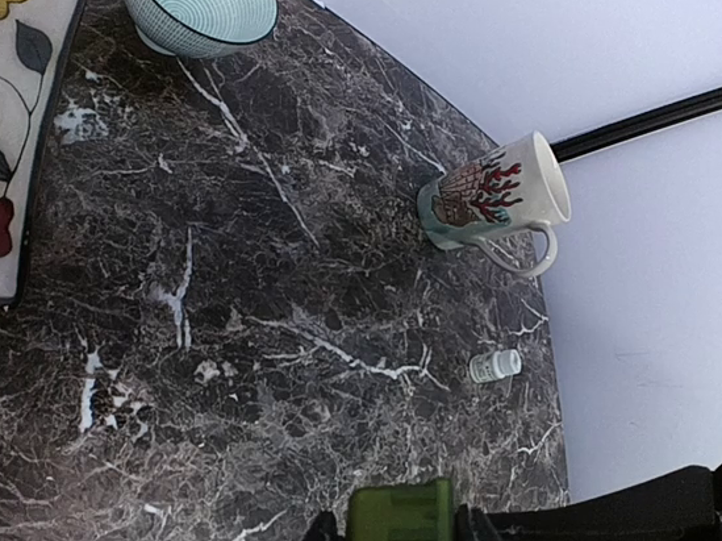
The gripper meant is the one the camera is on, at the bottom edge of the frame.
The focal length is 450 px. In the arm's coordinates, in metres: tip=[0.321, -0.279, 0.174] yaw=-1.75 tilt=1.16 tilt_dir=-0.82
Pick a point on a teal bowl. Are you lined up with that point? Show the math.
Teal bowl: at (193, 15)
Where the gripper would land if lowered vertically: (401, 530)
Error right in the picture ~ -0.042 m
Error up in the picture ~ 0.292 m
Picture right, in the arm's axes = (cos(yaw), sin(yaw)) = (cos(-1.75), sin(-1.75)) = (-0.178, -0.984)
Picture up, in the arm's axes = (-sin(yaw), cos(yaw)) = (0.984, -0.178)
Move = error right * picture right + error up * picture up = -0.042 * (-0.178, -0.984) + 0.292 * (0.984, -0.178) = (0.295, -0.011) m
Goal = tip + move = (0.321, -0.279) + (0.295, -0.011) = (0.616, -0.290) m
Distance to move = sqrt(0.295**2 + (-0.011)**2) = 0.295 m
Lined up (within 0.02 m)? 0.295 >= 0.02, so no
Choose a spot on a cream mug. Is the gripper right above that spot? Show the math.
Cream mug: at (509, 192)
Where the gripper would land if lowered vertically: (401, 530)
Error right in the picture ~ 0.241 m
Error up in the picture ~ 0.247 m
Picture right, in the arm's axes = (cos(yaw), sin(yaw)) = (cos(-1.75), sin(-1.75)) = (-0.178, -0.984)
Picture up, in the arm's axes = (-sin(yaw), cos(yaw)) = (0.984, -0.178)
Move = error right * picture right + error up * picture up = 0.241 * (-0.178, -0.984) + 0.247 * (0.984, -0.178) = (0.200, -0.281) m
Goal = tip + move = (0.321, -0.279) + (0.200, -0.281) = (0.521, -0.560) m
Distance to move = sqrt(0.200**2 + (-0.281)**2) = 0.345 m
Lined up (within 0.02 m)? 0.345 >= 0.02, so no
